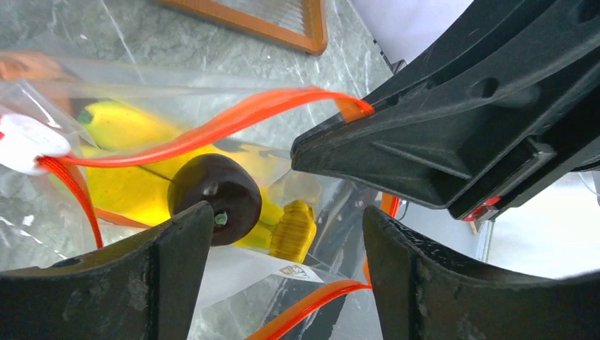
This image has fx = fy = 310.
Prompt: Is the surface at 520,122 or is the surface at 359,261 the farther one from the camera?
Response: The surface at 359,261 lies farther out.

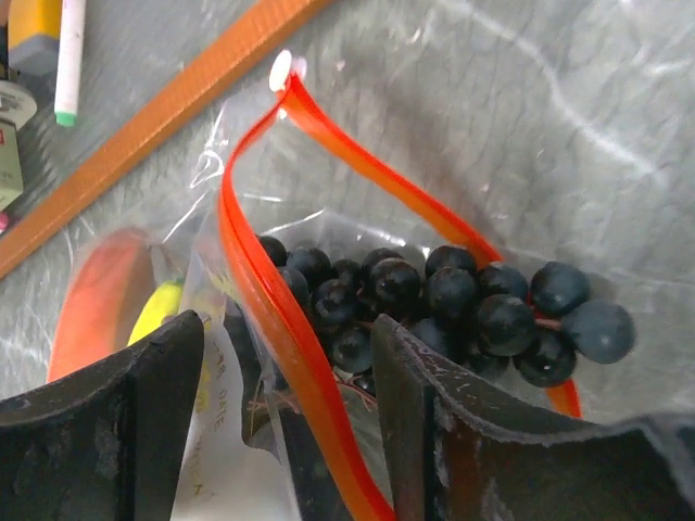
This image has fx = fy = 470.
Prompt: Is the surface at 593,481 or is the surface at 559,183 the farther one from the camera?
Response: The surface at 559,183 lies farther out.

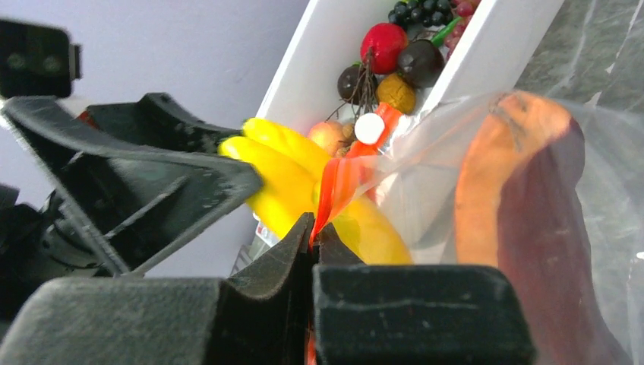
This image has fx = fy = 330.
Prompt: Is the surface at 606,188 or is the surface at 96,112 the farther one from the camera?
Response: The surface at 606,188 lies farther out.

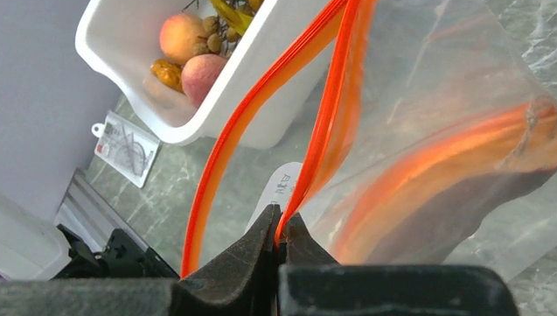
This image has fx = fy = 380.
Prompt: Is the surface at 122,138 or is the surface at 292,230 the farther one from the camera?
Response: The surface at 122,138 lies farther out.

